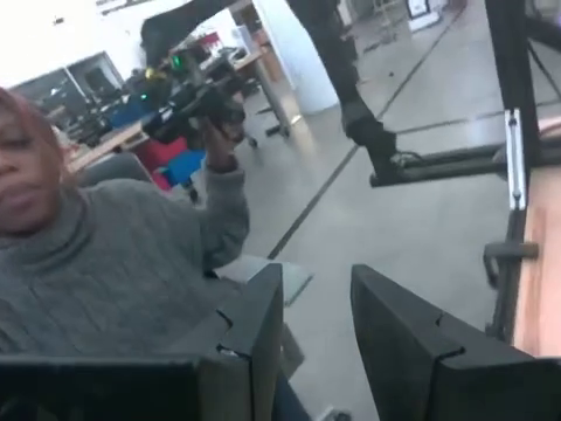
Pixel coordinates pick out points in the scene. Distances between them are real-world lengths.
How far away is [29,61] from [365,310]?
16.661 ft

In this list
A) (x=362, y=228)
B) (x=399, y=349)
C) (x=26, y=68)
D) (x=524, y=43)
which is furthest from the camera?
(x=26, y=68)

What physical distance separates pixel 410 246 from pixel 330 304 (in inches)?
20.23

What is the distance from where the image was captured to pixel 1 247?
510 millimetres

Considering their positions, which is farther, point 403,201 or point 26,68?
point 26,68

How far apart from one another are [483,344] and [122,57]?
5096mm

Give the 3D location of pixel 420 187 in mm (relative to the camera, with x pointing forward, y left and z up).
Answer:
(2339, -863, 140)

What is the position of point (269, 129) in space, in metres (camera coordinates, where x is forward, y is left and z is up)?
(4.563, 0.131, 0.972)

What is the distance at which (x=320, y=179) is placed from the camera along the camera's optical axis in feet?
10.07

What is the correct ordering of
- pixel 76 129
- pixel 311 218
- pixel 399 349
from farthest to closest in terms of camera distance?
1. pixel 76 129
2. pixel 311 218
3. pixel 399 349

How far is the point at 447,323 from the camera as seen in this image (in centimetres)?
7.0

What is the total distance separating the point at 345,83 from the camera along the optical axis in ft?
2.30

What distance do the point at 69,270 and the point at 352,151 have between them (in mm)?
2964

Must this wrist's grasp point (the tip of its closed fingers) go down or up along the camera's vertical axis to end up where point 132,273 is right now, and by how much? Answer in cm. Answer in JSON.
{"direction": "down", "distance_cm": 7.4}

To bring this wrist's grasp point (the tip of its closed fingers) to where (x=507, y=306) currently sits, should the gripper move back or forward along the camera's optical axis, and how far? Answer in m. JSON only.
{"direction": "forward", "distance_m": 0.316}

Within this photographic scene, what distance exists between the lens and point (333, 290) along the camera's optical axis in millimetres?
1891

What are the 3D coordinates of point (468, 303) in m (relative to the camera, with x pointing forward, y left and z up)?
(1.481, -0.738, -0.366)

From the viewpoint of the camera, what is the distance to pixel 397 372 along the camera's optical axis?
0.240 feet

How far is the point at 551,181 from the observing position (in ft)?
1.86

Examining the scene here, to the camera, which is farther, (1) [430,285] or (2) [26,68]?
(2) [26,68]

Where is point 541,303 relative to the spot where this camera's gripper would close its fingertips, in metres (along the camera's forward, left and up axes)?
(0.301, -0.275, -0.083)

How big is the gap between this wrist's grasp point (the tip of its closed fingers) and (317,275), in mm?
1975

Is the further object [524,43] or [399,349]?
[524,43]

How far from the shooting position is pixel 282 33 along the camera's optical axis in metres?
4.12

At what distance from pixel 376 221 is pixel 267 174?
1652mm

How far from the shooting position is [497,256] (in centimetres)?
48.5

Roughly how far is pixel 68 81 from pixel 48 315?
432.0 centimetres
